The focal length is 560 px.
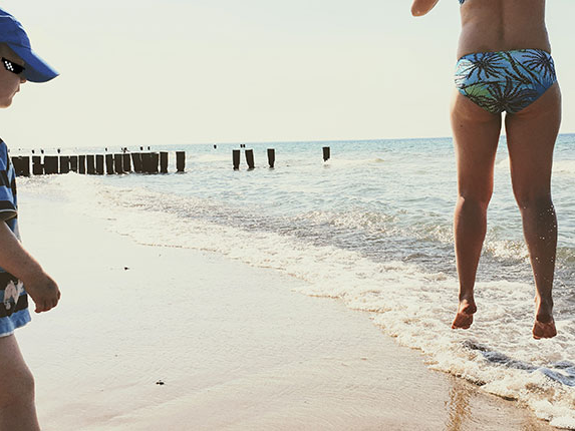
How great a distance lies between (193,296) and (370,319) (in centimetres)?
157

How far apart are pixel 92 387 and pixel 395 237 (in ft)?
19.3

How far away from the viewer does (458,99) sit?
108 inches

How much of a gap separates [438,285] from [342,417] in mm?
2875

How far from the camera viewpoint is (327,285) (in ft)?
17.0

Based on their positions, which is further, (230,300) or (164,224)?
(164,224)

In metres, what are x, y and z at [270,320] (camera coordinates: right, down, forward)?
(-0.12, 0.77, 4.15)

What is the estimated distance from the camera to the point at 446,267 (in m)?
6.13

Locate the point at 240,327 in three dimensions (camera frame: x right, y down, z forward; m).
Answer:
(-0.33, 0.78, 3.97)

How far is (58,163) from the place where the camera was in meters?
35.2

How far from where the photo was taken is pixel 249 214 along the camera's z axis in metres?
11.4

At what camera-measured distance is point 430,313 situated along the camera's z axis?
4.20 m

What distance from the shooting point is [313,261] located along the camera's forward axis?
6415mm

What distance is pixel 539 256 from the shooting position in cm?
260

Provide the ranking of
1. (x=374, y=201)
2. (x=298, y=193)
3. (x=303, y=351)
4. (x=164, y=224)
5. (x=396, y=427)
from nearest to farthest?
(x=396, y=427), (x=303, y=351), (x=164, y=224), (x=374, y=201), (x=298, y=193)

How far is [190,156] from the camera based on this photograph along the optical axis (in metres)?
74.7

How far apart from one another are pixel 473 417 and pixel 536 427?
27 cm

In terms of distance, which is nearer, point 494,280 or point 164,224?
point 494,280

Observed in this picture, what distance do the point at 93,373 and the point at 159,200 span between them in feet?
39.4

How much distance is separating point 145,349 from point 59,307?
4.15 feet

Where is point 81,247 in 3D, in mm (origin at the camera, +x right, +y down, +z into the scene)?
(-2576, 397, 7181)

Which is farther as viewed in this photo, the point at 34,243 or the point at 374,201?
the point at 374,201

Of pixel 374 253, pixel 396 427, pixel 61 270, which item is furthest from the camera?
pixel 374 253
